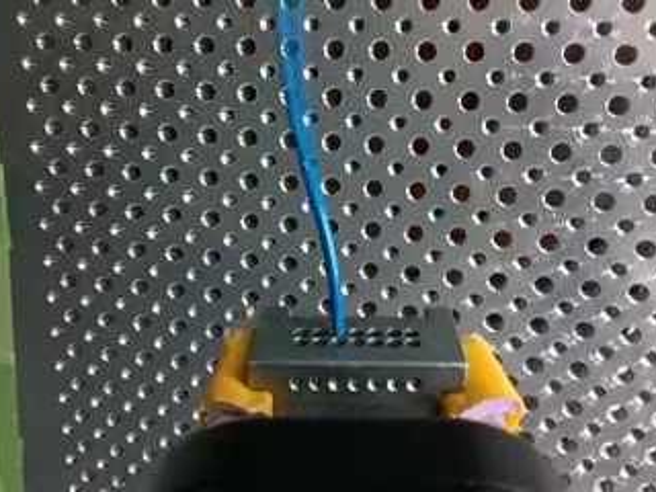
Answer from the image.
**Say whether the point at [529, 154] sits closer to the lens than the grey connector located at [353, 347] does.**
Nope

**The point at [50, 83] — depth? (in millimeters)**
I'd estimate 310 millimeters.

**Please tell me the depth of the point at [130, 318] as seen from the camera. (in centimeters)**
It's about 33.1 centimeters away.

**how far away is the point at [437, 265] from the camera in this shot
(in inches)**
11.3 inches, roughly.

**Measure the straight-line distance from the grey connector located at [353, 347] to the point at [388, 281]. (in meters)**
Looks like 0.183 meters.

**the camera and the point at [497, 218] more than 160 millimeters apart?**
Yep

